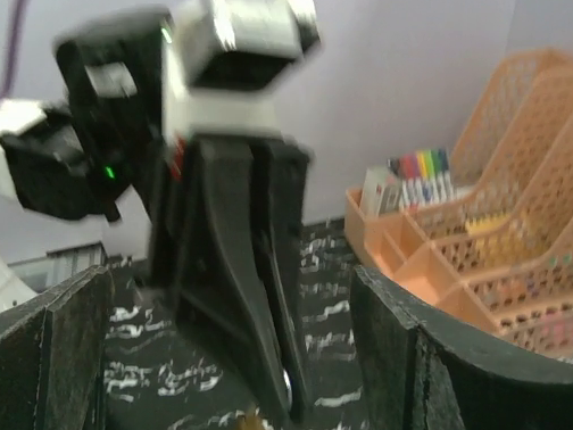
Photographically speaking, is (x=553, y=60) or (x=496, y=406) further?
(x=553, y=60)

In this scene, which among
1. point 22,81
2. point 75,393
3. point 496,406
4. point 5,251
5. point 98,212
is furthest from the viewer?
point 5,251

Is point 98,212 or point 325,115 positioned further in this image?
point 325,115

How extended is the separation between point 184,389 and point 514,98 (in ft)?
2.13

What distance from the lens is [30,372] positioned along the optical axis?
0.09 metres

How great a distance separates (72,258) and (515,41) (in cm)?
83.0

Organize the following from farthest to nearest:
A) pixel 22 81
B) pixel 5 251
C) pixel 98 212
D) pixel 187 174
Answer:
pixel 5 251
pixel 22 81
pixel 98 212
pixel 187 174

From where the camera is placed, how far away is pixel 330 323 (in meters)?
0.70

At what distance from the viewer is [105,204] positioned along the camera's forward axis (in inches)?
12.38

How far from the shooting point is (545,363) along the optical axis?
0.08 m

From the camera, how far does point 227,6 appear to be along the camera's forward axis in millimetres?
191

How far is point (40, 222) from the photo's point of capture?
0.81 metres

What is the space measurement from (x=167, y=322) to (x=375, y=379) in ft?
2.09

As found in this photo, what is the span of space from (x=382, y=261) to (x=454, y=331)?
2.301ft

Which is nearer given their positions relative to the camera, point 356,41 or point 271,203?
point 271,203

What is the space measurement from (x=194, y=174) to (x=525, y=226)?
0.64 meters

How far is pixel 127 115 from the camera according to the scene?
0.889 ft

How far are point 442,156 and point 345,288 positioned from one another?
27.2cm

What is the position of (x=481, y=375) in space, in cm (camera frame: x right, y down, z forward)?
(2.6, 2.2, 6.8)

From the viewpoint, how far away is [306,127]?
83.3cm

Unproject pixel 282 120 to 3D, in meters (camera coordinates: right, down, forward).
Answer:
(-0.008, -0.156, 0.812)

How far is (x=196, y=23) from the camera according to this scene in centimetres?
19.8

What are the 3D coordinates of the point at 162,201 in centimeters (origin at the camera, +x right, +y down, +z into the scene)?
(-5.9, -0.6, 23.0)
